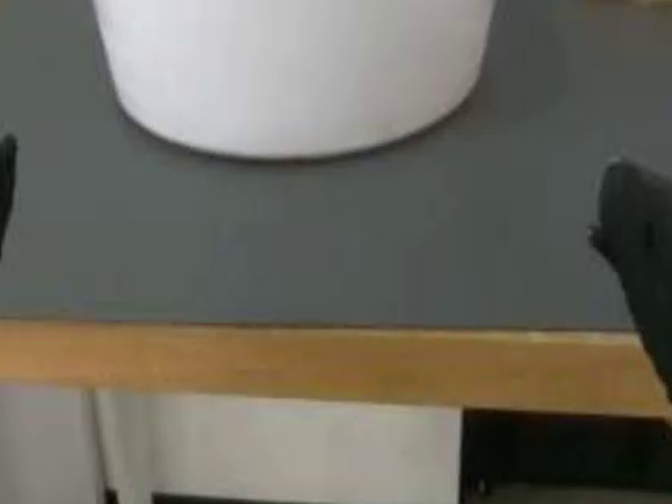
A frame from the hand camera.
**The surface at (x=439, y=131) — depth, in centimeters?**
Maybe 35.1 cm.

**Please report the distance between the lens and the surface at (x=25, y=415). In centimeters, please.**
Somewhere near 108.2 cm.

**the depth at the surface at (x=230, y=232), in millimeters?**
Estimated at 295 mm.

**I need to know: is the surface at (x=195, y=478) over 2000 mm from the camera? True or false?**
False.

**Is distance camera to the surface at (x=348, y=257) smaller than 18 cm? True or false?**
False.

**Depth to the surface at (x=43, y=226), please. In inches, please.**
The surface at (x=43, y=226) sits about 11.8 in away.

